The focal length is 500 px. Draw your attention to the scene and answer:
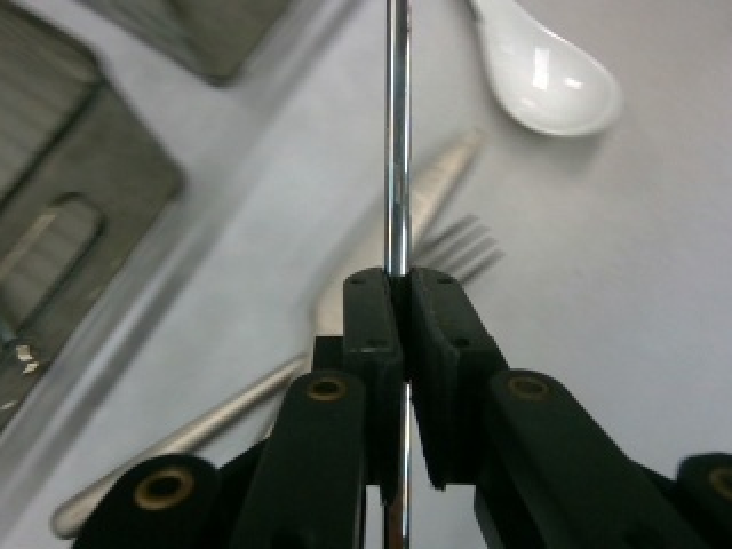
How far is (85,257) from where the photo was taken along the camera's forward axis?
0.547ft

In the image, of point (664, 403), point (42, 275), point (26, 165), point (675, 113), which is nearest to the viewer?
point (26, 165)

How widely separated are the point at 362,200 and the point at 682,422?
0.151 metres

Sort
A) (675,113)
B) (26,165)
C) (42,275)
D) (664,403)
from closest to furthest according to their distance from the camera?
1. (26,165)
2. (42,275)
3. (664,403)
4. (675,113)

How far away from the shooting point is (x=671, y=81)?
0.216 metres

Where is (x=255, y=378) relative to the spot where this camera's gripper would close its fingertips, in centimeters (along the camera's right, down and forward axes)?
(-5.0, 3.3, 7.7)

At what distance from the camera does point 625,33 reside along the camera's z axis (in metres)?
0.220

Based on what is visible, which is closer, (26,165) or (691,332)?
(26,165)

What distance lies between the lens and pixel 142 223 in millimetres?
188

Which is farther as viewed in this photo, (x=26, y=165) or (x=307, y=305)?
(x=307, y=305)

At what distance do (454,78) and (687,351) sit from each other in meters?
0.146

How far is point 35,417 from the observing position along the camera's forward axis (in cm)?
18.6

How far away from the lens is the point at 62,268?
15.9cm

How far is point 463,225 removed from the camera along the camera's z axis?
0.203 metres

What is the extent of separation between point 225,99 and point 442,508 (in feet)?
0.612

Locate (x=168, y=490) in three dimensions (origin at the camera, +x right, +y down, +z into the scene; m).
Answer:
(-0.023, 0.026, 0.058)

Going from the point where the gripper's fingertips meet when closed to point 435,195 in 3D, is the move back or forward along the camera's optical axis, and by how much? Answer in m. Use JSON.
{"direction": "forward", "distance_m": 0.092}

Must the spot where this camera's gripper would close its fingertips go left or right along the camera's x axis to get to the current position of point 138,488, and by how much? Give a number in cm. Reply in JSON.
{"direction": "left", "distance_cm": 3.4}

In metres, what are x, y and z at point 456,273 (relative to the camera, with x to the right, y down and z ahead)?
(0.036, 0.000, 0.199)

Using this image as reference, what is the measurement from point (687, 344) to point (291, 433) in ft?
0.629

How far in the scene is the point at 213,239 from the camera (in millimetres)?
200

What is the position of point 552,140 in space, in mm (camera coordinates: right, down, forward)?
(79, -56, 211)

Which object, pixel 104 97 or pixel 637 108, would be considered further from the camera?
pixel 637 108

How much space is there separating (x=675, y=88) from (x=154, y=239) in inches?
9.06

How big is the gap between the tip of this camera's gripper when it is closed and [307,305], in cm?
8.8

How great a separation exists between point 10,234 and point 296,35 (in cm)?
14.3

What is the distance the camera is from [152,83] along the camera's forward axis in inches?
8.33
